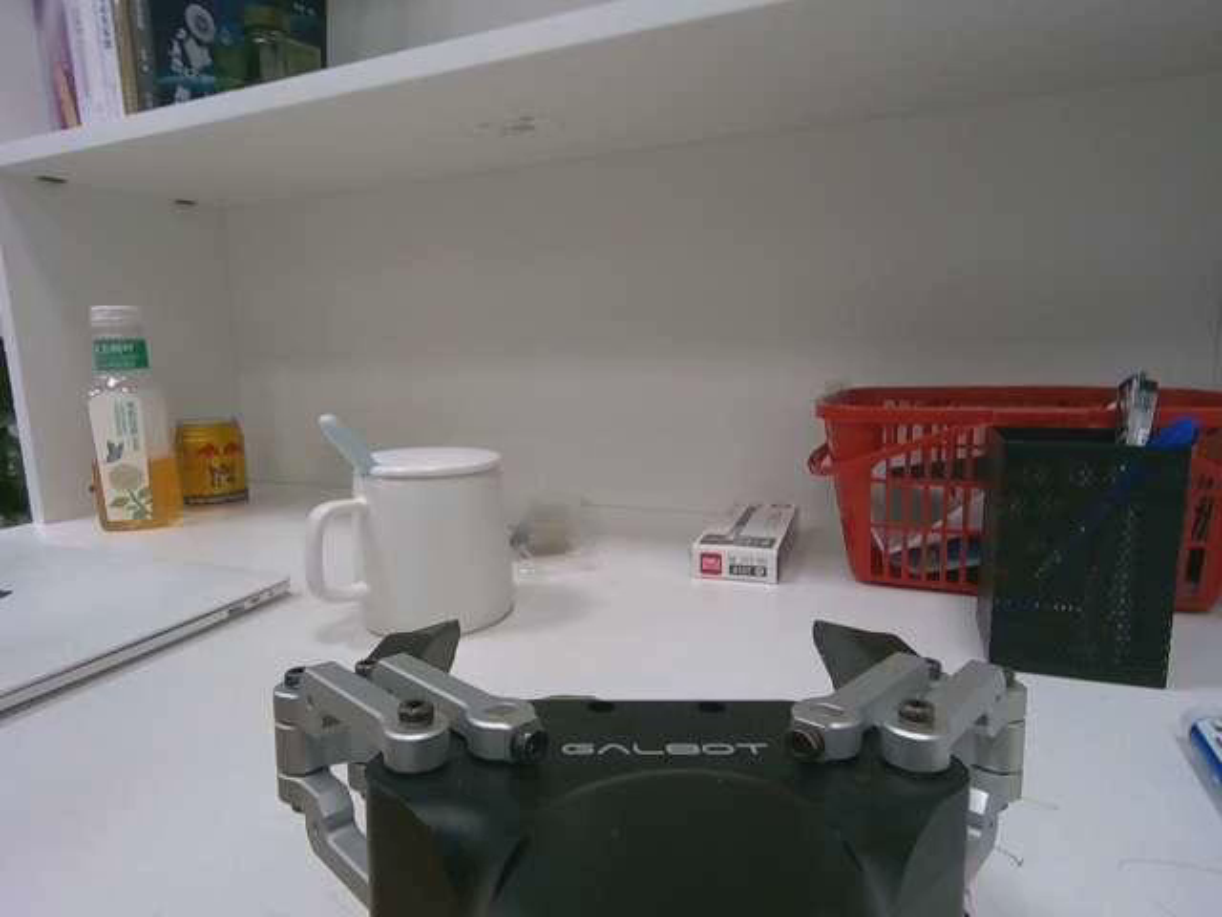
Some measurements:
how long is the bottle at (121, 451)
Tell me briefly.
0.204 m.
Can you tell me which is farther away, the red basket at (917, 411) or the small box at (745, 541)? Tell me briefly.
The small box is the more distant one.
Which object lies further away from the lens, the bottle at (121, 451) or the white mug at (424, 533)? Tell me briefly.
The bottle, it's more distant.
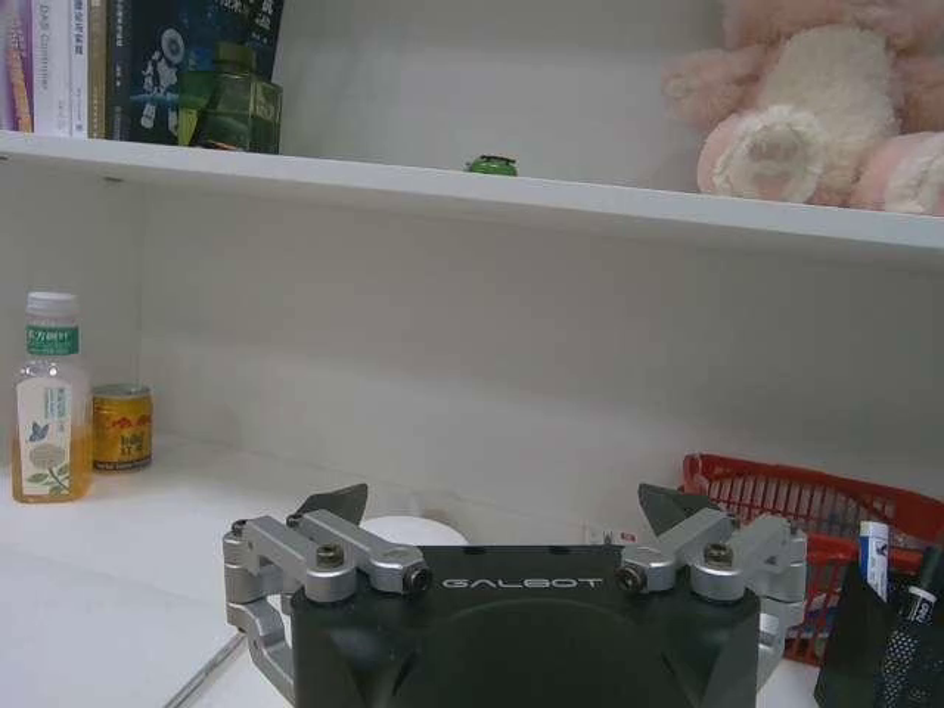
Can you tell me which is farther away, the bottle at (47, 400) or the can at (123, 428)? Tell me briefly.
The can is the more distant one.
